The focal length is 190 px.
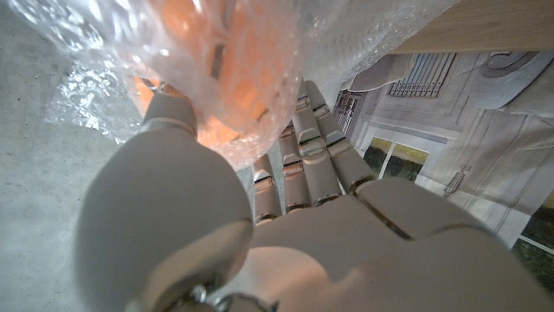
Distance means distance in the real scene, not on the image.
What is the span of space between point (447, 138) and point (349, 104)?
0.321 m

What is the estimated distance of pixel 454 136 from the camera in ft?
1.419

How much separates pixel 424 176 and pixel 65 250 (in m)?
1.132

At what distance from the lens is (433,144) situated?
0.464 meters

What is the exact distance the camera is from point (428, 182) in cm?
45.7

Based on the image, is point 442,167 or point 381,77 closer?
point 442,167

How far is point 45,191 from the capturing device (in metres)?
0.590

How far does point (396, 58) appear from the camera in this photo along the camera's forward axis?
57.6 cm

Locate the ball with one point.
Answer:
(226, 60)

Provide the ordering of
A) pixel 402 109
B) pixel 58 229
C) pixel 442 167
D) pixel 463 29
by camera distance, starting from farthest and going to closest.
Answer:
pixel 58 229 → pixel 402 109 → pixel 442 167 → pixel 463 29

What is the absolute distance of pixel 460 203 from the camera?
0.384 m

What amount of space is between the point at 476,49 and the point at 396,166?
0.272 metres

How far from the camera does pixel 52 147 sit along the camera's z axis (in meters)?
0.562

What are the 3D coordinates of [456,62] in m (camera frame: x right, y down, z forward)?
(0.429, -0.211, 0.449)

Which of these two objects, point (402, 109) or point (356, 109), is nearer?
point (402, 109)

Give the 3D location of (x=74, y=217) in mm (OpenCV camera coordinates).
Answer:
(-664, 172, 644)

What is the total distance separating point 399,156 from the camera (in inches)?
20.58

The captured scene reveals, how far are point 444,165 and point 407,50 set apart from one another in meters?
0.293
